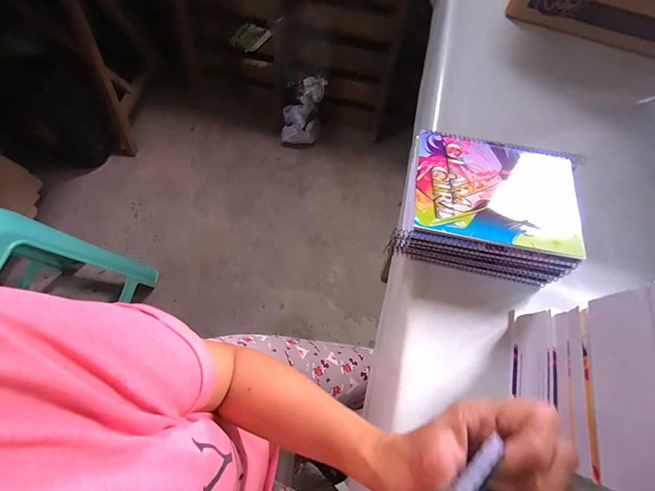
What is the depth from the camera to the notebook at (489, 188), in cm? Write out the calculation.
Edges: (415, 181), (579, 210)
True span across the line of sight ≈ 20.4 cm
Span in the image = sqrt((579 - 415)^2 + (210 - 181)^2) = 167 px
Focal length ≈ 300 px
Distance = focal length * true span / span in the image = 300 * 20.4 / 167 = 36.6 cm
